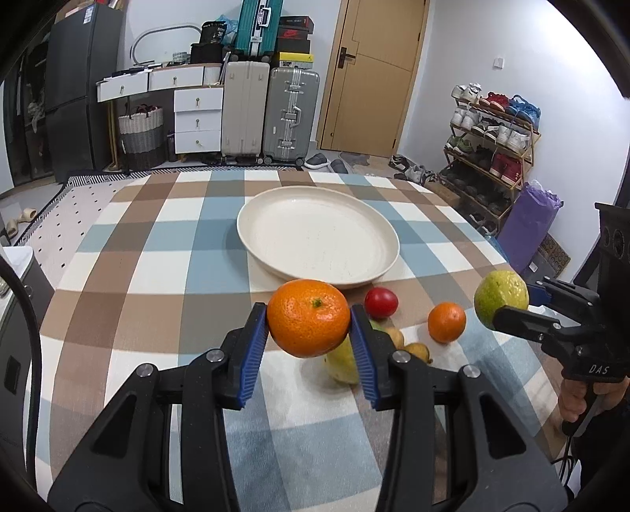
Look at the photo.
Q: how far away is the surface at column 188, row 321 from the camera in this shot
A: The camera is separated from the surface at column 188, row 321 by 186 mm.
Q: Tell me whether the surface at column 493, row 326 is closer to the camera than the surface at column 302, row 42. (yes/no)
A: Yes
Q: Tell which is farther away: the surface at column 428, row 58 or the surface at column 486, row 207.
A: Checking the surface at column 428, row 58 against the surface at column 486, row 207, the farther from the camera turns out to be the surface at column 428, row 58.
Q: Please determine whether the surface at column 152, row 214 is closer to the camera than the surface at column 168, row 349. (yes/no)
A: No
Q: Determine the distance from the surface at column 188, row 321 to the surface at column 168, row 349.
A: The segment joining the surface at column 188, row 321 and the surface at column 168, row 349 has a length of 32 mm.
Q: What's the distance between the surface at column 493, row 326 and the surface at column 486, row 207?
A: The direct distance between the surface at column 493, row 326 and the surface at column 486, row 207 works out to 1547 mm.
